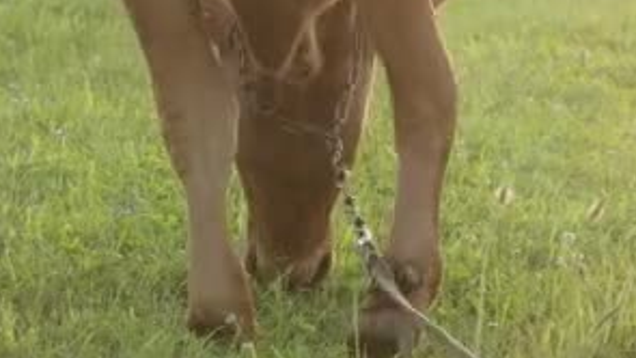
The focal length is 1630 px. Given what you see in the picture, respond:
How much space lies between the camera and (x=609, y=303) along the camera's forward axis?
344 cm

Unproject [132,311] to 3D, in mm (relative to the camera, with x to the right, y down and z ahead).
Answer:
(-477, 342, 4197)

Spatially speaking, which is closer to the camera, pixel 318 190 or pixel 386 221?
pixel 318 190

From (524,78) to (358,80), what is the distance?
16.1 feet

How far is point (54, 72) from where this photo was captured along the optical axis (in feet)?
29.9

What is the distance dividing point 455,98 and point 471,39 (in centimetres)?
726

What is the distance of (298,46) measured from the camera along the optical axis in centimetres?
434

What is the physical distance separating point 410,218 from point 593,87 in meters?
5.24

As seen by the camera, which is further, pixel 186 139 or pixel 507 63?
pixel 507 63

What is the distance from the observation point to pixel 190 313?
419cm

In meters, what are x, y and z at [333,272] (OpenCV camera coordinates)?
(0.04, 0.27, 4.72)

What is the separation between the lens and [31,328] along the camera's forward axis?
392 cm

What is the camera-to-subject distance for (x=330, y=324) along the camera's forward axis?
4.26 meters

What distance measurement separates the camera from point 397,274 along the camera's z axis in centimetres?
381

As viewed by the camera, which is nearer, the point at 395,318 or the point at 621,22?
the point at 395,318

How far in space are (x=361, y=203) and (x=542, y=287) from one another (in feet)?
4.78

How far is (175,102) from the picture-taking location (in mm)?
4396

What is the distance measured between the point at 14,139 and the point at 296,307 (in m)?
2.67

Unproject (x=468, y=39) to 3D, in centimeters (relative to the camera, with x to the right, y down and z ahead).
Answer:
(103, -95, 1113)

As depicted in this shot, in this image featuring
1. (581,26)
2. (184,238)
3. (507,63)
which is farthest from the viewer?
(581,26)

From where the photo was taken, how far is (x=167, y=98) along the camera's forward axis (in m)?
4.42

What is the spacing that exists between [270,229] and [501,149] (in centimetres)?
245

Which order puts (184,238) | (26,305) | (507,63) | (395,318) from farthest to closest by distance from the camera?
(507,63)
(184,238)
(26,305)
(395,318)
